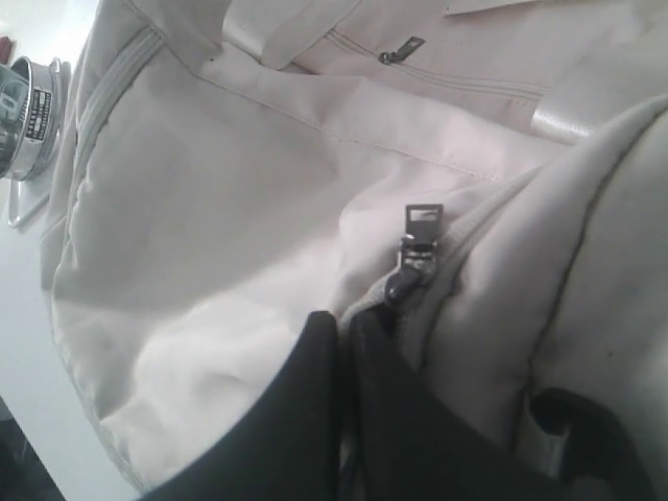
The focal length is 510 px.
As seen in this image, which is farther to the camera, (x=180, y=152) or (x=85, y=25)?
(x=85, y=25)

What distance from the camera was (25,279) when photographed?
2.577 ft

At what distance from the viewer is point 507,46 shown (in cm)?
33.4

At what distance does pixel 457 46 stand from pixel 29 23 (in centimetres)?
107.7

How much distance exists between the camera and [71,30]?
3.047ft

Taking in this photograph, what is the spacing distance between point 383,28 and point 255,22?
0.096m

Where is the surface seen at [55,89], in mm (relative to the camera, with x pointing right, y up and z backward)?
(-483, 238, -906)

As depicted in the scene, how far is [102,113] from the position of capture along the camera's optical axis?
13.25 inches

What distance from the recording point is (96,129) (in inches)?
13.24

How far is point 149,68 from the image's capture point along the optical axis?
1.151 feet

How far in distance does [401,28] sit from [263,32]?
0.103 metres

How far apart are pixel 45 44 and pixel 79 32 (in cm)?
15.2

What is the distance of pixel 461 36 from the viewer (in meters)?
0.360

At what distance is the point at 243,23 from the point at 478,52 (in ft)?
0.557

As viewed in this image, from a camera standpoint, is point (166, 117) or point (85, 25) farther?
point (85, 25)

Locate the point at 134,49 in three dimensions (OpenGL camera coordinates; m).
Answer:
(-0.133, 0.118, -0.347)

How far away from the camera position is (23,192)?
88.8 cm

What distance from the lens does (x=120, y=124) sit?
0.337 m

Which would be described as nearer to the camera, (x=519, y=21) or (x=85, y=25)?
(x=519, y=21)

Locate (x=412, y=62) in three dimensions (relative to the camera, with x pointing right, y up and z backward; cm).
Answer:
(5.8, 11.8, -37.2)

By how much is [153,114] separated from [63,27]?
780 millimetres
